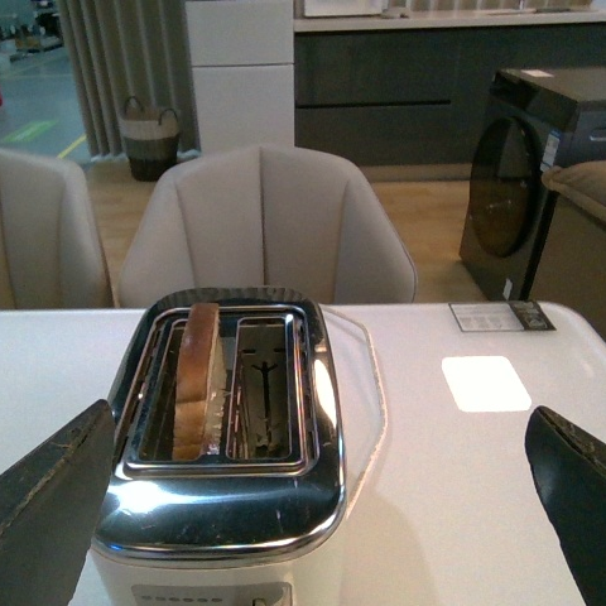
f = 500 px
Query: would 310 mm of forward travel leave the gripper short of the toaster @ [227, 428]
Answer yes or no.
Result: no
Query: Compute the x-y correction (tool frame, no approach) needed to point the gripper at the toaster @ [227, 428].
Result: 39 mm left / 150 mm down
